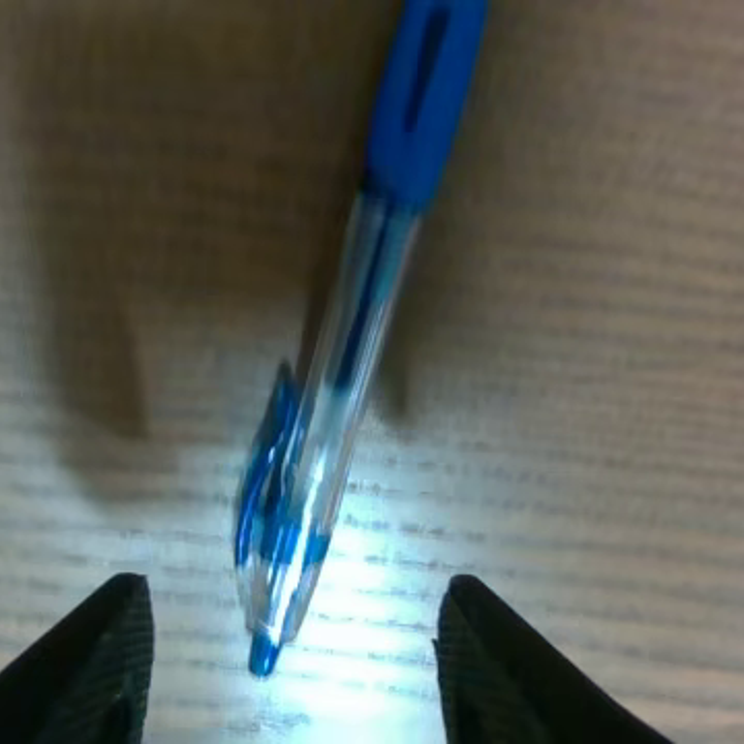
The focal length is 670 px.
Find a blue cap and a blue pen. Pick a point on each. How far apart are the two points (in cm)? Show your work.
Blue cap: at (439, 34), depth ≈ 9.0 cm
Blue pen: at (292, 488), depth ≈ 11.5 cm
Gap across the image ≈ 6.8 cm
Depth gap = 11.5 − 9.0 = 2.5 cm
Total distance = √(gap across the image² + depth gap²) = √(6.8² + 2.5²) = 7.2 cm
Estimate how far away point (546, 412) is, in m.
0.118
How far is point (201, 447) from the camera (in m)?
0.116
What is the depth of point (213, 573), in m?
0.125
